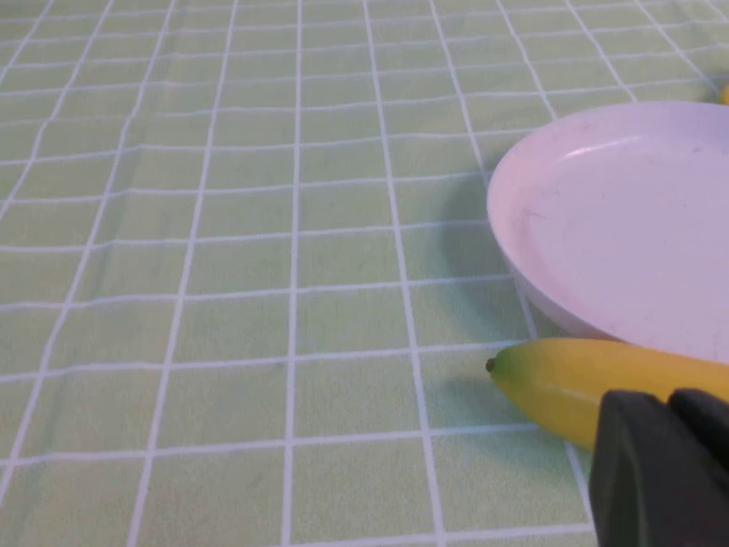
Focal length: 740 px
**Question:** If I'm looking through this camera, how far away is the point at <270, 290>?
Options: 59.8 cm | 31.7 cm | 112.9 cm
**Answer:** 31.7 cm

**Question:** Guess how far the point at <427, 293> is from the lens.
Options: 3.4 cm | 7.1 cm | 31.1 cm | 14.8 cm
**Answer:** 31.1 cm

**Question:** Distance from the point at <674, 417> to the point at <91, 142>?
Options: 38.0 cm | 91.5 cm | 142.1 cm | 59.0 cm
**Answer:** 38.0 cm

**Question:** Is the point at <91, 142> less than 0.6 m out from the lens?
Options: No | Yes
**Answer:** Yes

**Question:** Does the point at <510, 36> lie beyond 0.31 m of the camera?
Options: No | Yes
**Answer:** Yes

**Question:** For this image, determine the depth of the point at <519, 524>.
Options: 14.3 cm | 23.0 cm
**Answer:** 23.0 cm

